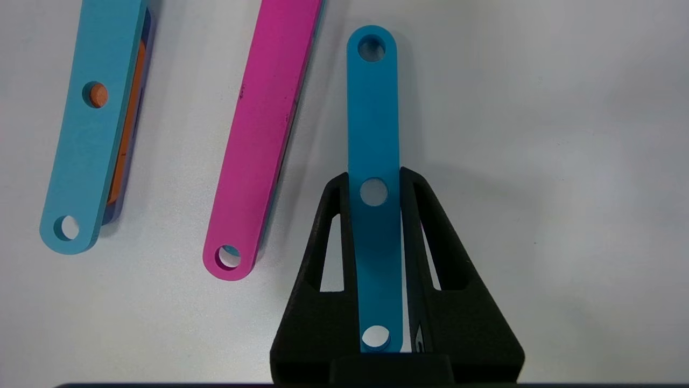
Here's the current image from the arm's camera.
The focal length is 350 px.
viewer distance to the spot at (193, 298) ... 14.3 cm
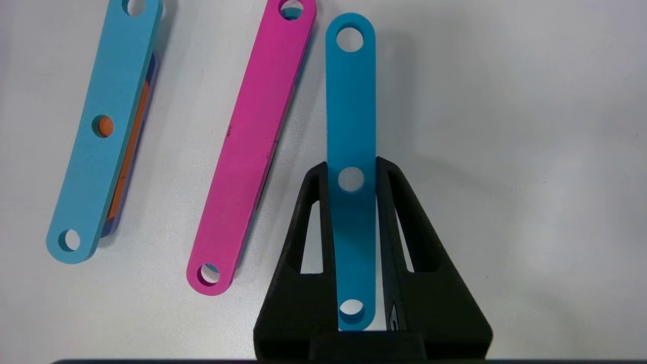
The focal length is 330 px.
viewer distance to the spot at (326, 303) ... 7.7 cm
